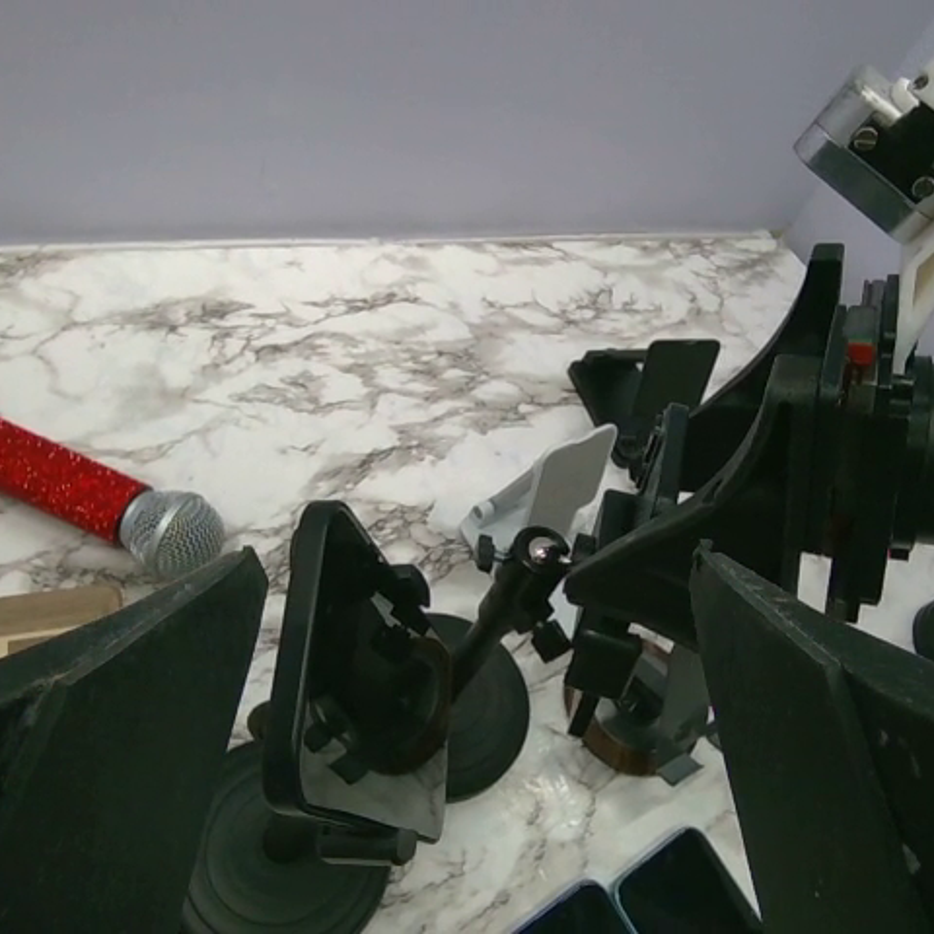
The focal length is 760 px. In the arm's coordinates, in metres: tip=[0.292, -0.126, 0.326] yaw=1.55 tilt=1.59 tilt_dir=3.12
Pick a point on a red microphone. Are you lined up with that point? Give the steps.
Red microphone: at (172, 530)
Spot straight below the gripper: (392, 734)
Offset right in the image: about -0.107 m
Offset up in the image: about 0.170 m
Image right, in the arm's axes = (cos(yaw), sin(yaw)) = (cos(1.55), sin(1.55)) = (0.021, 1.000)
Image up, in the arm's axes = (-sin(yaw), cos(yaw)) = (-1.000, 0.021)
Move = offset right * image right + offset up * image up = -0.107 * (0.021, 1.000) + 0.170 * (-1.000, 0.021) = (-0.172, -0.103) m
New position = tip + move = (0.292, -0.126) + (-0.172, -0.103) = (0.120, -0.229) m
Distance to move = sqrt((-0.172)^2 + (-0.103)^2) = 0.200 m
Lined up (within 0.02 m)? 0.200 >= 0.02, so no
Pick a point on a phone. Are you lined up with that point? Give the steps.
Phone: at (682, 890)
Spot straight below the gripper: (392, 734)
Offset right in the image: about 0.204 m
Offset up in the image: about 0.018 m, after correcting for the viewing angle (in raw pixels, the point is below the landing spot)
Image right, in the arm's axes = (cos(yaw), sin(yaw)) = (cos(1.55), sin(1.55)) = (0.021, 1.000)
Image up, in the arm's axes = (-sin(yaw), cos(yaw)) = (-1.000, 0.021)
Move = offset right * image right + offset up * image up = 0.204 * (0.021, 1.000) + 0.018 * (-1.000, 0.021) = (-0.014, 0.204) m
New position = tip + move = (0.292, -0.126) + (-0.014, 0.204) = (0.278, 0.078) m
Distance to move = sqrt((-0.014)^2 + 0.204^2) = 0.204 m
Lined up (within 0.02 m)? 0.204 >= 0.02, so no
